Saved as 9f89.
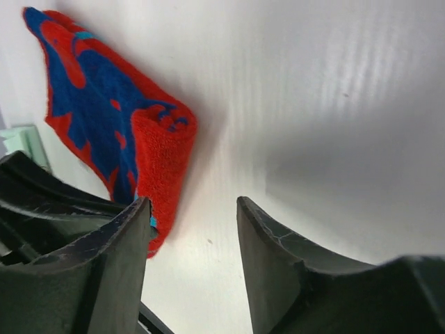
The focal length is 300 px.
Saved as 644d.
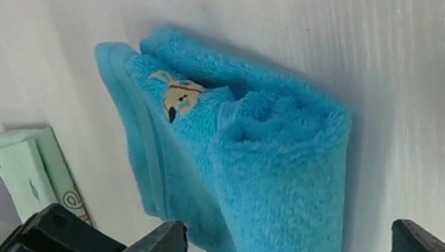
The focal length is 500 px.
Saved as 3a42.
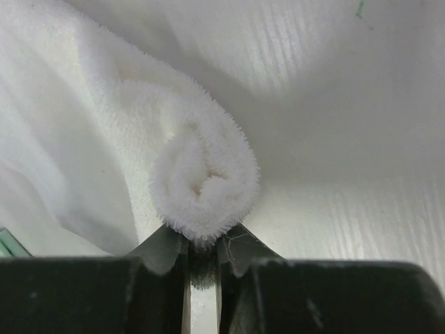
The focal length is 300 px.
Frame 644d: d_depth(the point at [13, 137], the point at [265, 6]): 0.320 meters.
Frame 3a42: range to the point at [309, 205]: 0.142 meters.
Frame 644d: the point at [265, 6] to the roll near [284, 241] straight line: 0.091 meters.
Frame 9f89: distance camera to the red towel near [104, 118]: 0.233 meters.
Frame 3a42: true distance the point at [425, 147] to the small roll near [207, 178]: 0.077 meters.
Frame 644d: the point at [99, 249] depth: 0.243 meters.
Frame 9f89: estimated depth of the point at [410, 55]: 0.099 meters.
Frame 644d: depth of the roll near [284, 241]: 0.181 meters.
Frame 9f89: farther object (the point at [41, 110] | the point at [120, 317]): The point at [41, 110].
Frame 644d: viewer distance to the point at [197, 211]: 0.267 meters.
